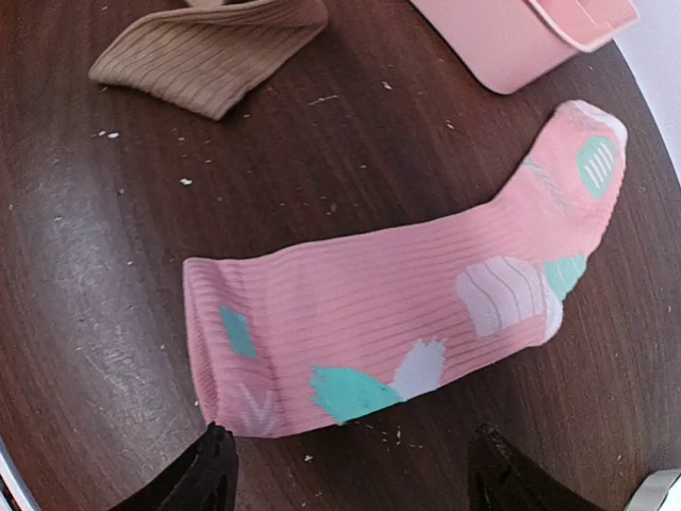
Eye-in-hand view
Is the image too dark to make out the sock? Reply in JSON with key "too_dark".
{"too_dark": false}
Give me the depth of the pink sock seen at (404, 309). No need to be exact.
16cm
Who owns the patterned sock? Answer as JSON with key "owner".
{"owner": "can't tell from the photo"}
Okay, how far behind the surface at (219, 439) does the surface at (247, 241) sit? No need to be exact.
8cm
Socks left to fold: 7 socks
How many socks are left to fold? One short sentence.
There are 7 socks left to fold.
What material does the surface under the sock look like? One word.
Wood
